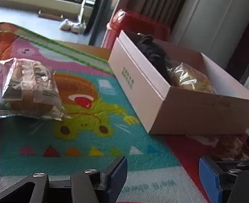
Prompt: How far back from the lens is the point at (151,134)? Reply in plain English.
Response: It's roughly 29.0 centimetres from the lens.

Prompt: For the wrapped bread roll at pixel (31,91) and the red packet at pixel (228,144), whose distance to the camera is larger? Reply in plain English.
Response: The red packet, by depth.

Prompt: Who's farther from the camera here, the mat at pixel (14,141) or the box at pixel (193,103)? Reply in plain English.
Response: Probably the box.

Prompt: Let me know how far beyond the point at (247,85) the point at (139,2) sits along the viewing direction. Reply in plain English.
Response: The point at (139,2) is 21.5 centimetres farther back.

